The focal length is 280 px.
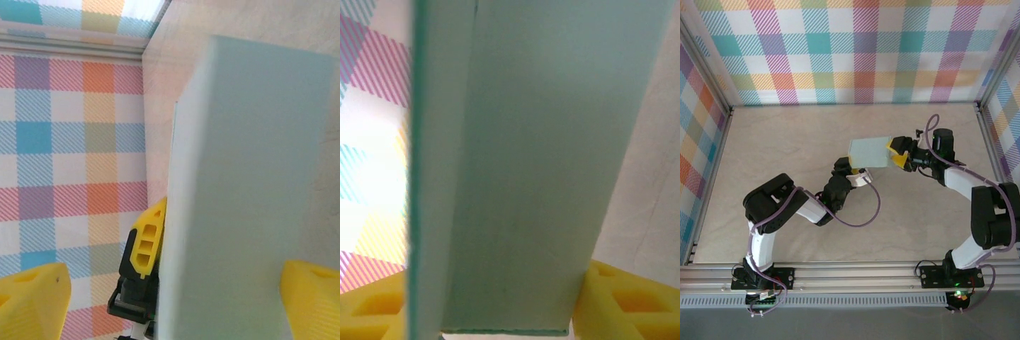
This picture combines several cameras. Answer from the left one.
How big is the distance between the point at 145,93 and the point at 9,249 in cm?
54.4

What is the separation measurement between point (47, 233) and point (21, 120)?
0.308 metres

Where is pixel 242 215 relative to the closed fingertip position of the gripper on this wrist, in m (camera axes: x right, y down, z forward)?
(0.023, -0.020, 0.001)

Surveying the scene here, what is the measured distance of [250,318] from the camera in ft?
0.322

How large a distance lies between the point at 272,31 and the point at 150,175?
1.665ft

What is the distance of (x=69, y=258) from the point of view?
2.495 ft

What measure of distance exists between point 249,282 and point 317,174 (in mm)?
165

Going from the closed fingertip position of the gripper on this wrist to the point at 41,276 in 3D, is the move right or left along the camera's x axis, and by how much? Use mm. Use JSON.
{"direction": "left", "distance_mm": 38}

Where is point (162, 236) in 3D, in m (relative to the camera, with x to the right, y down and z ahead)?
(-0.006, 0.055, 0.230)

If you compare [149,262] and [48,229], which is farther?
[48,229]

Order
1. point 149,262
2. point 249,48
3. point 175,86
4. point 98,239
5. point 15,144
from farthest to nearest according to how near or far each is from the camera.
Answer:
point 98,239 > point 15,144 > point 175,86 > point 149,262 > point 249,48

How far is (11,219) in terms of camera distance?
0.717 meters

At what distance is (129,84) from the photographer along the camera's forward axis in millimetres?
830

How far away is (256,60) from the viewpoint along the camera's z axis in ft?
0.285

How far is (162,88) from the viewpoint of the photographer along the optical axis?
61.5 cm

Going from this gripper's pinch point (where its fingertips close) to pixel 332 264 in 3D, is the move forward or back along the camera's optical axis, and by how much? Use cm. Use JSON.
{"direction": "forward", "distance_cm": 12.4}

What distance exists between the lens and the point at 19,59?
735mm

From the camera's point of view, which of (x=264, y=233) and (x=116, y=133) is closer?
(x=264, y=233)

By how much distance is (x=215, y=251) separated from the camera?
0.094 metres

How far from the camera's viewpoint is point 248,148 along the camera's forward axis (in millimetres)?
91

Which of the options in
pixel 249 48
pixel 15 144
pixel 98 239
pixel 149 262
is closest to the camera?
pixel 249 48

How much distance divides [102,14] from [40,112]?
0.997 ft

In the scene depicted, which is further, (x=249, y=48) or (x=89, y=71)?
(x=89, y=71)

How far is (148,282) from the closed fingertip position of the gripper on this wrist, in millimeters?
146

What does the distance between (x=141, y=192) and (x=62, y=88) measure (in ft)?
1.211

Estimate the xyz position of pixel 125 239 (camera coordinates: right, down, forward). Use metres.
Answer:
(-0.129, 0.202, 0.813)

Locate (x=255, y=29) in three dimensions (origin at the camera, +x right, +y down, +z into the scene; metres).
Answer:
(0.092, -0.151, 0.296)
